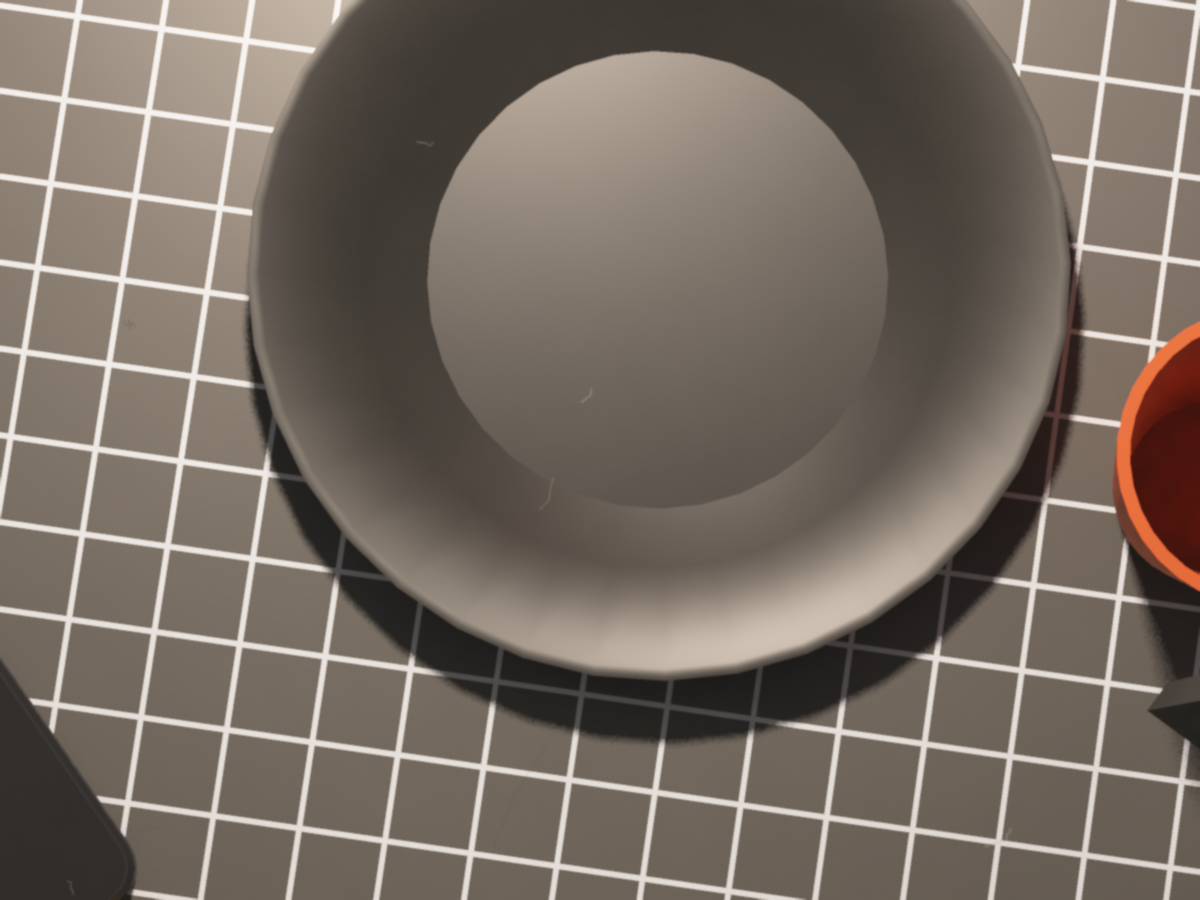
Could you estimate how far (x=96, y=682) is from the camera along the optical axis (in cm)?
102.8

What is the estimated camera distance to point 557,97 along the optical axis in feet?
3.401

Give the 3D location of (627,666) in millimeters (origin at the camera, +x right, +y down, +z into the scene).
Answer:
(7, 53, 1004)

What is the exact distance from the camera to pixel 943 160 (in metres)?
1.027

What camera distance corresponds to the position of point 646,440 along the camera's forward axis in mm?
1029

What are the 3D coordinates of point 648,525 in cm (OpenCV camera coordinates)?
(1.2, 1.9, 102.5)

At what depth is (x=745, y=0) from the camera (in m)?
1.033

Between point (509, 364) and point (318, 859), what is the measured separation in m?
0.131

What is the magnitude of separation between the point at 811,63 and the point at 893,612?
0.454 ft

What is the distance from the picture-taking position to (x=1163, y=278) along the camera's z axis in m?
1.037

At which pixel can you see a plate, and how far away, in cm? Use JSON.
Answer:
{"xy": [658, 312], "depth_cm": 103.2}

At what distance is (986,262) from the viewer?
1022mm

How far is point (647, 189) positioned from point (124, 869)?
0.697ft

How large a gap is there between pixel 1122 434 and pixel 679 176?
150 millimetres

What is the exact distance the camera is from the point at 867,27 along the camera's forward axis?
1.028 meters
